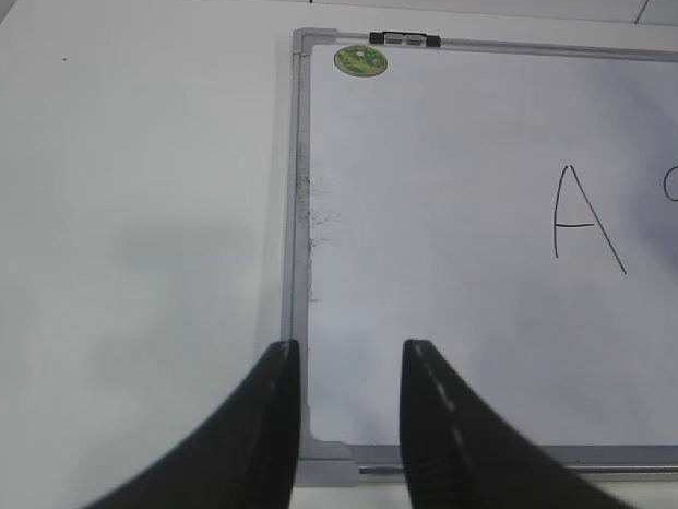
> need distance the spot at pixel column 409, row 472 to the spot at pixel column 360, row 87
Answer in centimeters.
46.1 cm
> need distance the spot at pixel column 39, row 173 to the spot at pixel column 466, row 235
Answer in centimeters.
34.0 cm
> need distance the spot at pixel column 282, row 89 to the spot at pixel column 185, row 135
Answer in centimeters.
10.9 cm
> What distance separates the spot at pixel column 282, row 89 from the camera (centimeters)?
51.7 cm
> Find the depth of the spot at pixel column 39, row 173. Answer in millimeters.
429 mm
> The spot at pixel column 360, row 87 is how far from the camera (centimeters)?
52.1 cm
